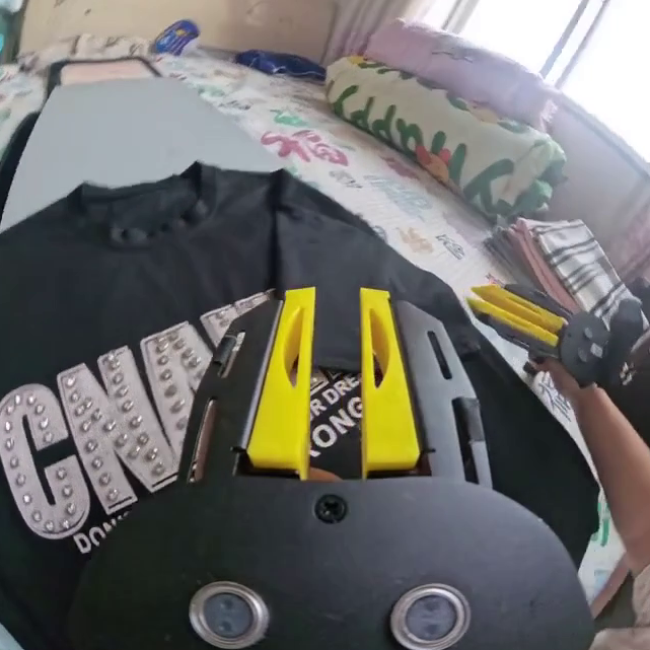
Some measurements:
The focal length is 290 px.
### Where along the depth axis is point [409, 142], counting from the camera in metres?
0.828m from the camera.

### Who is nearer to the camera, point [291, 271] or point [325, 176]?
Point [291, 271] is in front.

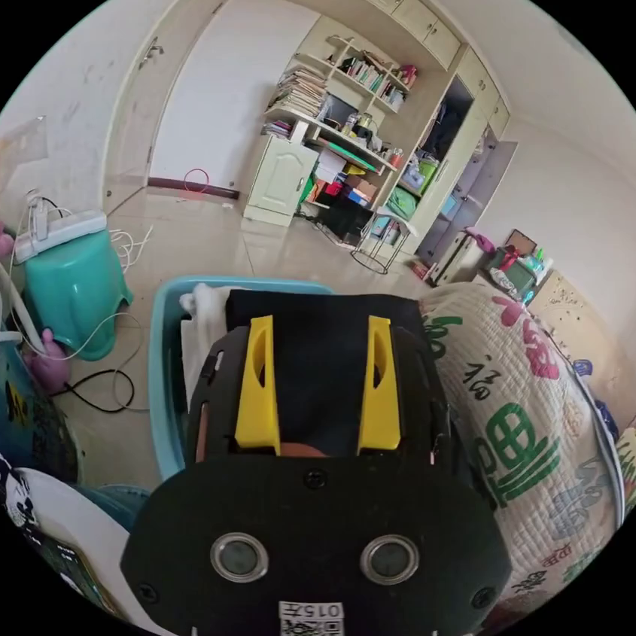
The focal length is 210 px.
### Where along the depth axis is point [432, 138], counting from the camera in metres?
1.729m from the camera.

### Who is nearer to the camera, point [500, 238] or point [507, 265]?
Point [507, 265] is in front.

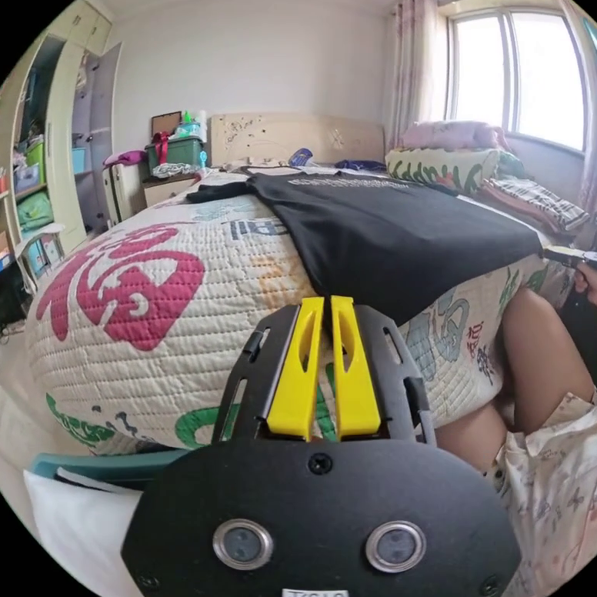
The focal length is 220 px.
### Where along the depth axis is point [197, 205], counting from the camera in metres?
0.468m from the camera.

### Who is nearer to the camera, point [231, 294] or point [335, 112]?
Point [231, 294] is in front.

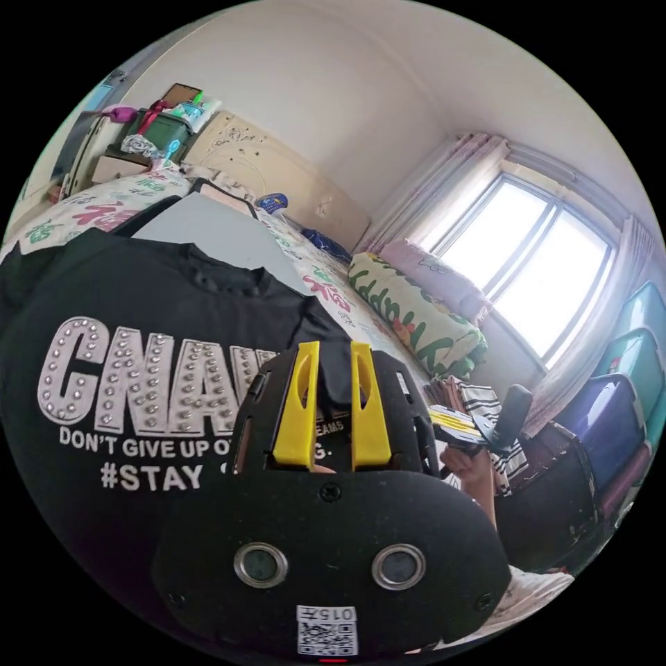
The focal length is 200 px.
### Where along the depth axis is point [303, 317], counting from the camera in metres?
0.410m from the camera.

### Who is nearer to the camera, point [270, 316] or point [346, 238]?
Point [270, 316] is in front.

